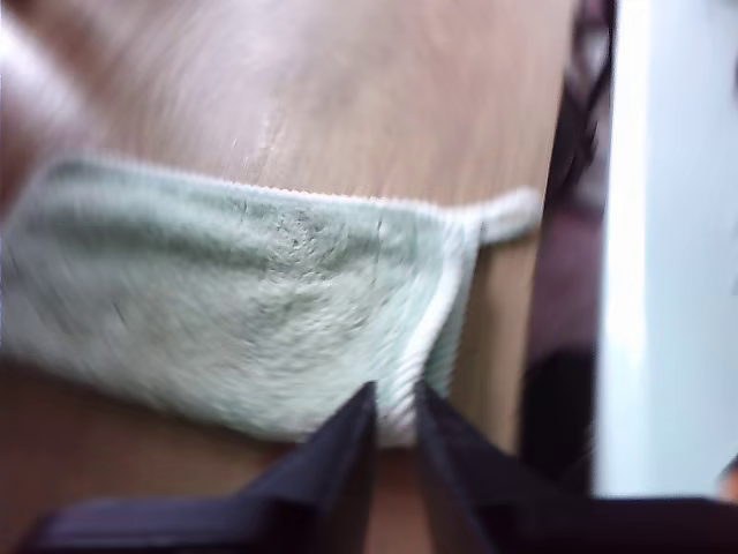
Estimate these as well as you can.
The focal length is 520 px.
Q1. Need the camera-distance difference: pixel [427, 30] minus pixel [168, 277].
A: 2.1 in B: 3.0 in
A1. B: 3.0 in

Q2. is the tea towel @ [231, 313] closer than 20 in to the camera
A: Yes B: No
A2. A: Yes

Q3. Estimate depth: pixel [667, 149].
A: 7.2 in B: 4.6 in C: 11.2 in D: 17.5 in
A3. C: 11.2 in

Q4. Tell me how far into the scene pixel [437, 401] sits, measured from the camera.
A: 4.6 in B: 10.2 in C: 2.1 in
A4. A: 4.6 in

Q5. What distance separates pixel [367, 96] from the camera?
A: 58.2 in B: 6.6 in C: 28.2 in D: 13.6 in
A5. D: 13.6 in

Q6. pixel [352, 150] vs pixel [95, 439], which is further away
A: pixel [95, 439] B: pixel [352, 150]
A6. B: pixel [352, 150]

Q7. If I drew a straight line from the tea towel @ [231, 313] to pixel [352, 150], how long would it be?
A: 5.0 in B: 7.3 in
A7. A: 5.0 in

